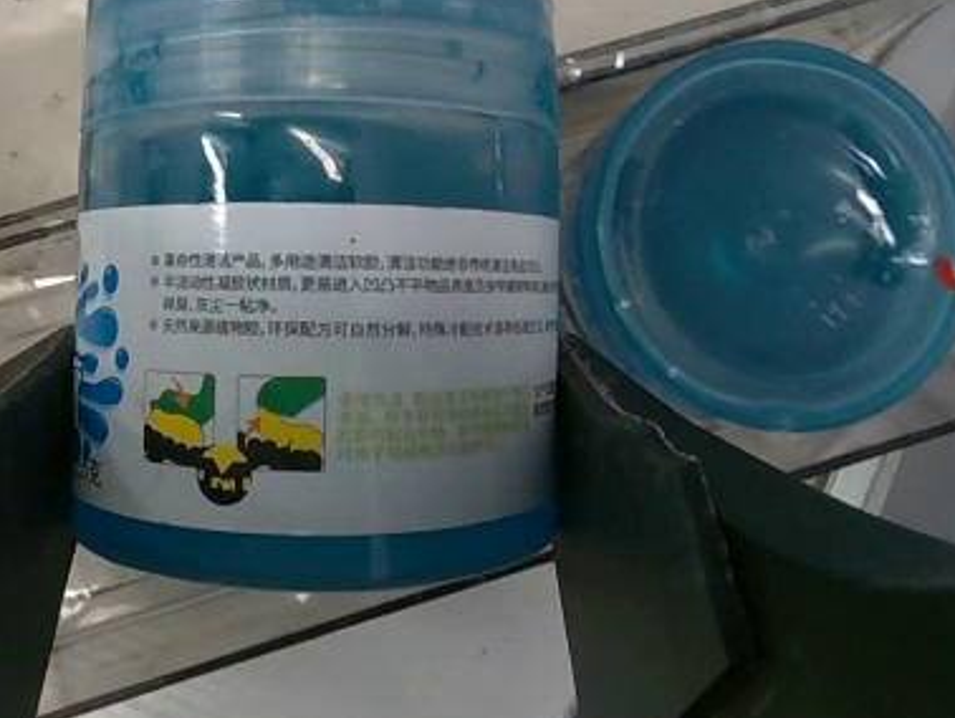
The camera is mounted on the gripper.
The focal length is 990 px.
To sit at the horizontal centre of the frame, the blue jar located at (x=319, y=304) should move right.
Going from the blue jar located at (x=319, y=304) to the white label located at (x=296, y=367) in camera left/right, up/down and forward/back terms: 0.002 m left, 0.007 m down and 0.000 m back.
